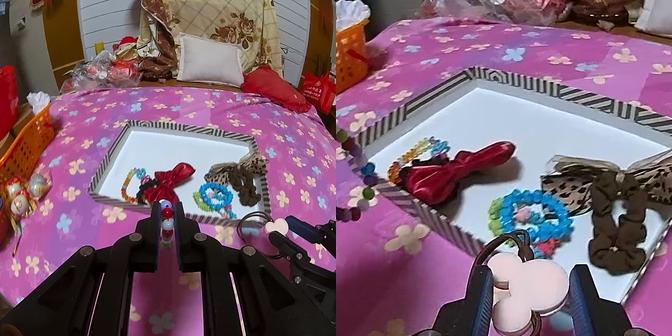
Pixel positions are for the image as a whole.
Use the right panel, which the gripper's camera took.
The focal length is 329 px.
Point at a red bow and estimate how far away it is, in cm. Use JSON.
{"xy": [462, 168], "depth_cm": 29.6}
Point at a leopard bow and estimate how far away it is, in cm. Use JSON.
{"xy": [655, 182], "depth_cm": 25.4}
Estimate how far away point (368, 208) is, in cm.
30.4
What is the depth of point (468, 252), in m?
0.252
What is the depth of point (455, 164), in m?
0.298
